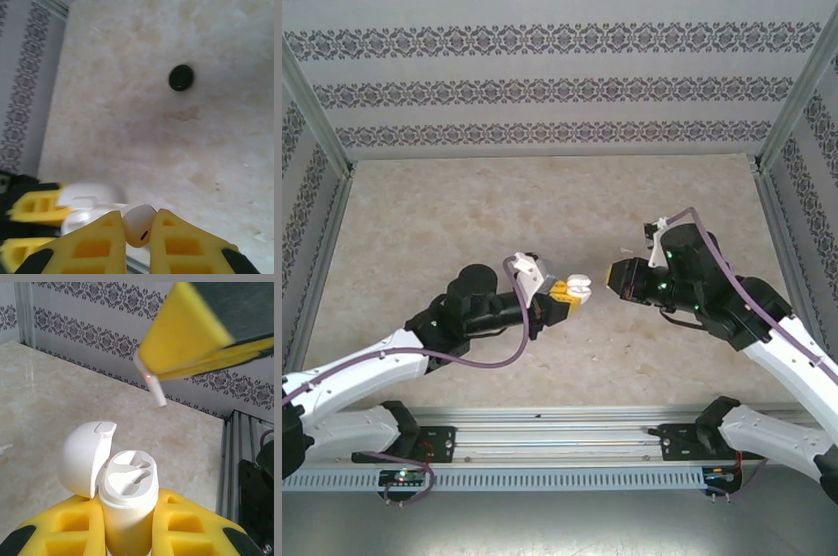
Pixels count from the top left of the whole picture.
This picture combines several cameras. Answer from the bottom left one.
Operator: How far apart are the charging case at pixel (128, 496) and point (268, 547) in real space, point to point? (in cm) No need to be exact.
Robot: Close to 38 cm.
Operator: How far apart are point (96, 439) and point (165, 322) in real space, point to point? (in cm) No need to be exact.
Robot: Close to 6 cm.
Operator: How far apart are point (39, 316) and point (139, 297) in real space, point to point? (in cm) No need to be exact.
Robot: Close to 36 cm.
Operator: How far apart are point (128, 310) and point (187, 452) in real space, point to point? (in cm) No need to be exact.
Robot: Close to 42 cm.
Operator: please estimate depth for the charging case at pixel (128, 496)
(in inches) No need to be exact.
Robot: It's 3 in away.
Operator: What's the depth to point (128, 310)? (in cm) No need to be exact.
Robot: Roughly 63 cm.
